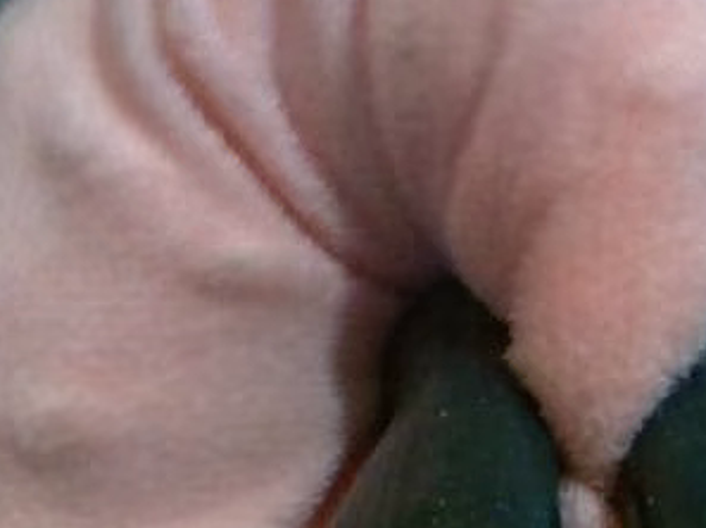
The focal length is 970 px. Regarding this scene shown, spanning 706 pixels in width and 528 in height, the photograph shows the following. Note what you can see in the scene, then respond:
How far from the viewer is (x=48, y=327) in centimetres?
9.6

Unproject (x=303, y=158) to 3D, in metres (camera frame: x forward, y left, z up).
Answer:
(0.097, 0.005, 0.010)

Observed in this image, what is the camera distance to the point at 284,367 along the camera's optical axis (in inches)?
3.78

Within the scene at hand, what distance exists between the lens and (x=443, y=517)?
0.202ft

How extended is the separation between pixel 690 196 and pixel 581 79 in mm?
13

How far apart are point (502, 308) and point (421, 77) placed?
2.2cm

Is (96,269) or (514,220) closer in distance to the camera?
(514,220)

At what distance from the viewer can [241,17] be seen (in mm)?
100

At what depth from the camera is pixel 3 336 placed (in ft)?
0.316

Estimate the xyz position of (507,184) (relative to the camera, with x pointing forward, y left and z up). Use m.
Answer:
(0.076, -0.012, 0.006)

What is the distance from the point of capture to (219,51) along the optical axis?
0.325 feet

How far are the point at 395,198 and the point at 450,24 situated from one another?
0.017m

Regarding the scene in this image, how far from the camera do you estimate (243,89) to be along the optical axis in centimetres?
9.8

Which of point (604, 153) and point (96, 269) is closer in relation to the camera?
point (604, 153)

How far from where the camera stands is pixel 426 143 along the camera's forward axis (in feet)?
0.282

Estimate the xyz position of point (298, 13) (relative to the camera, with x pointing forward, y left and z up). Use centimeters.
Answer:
(9.6, 0.5, 2.5)

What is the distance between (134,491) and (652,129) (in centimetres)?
5.8

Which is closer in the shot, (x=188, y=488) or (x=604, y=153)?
(x=604, y=153)

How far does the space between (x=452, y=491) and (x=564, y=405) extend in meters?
0.010

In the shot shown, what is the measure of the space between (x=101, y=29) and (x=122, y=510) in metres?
0.050

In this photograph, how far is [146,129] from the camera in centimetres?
10.0
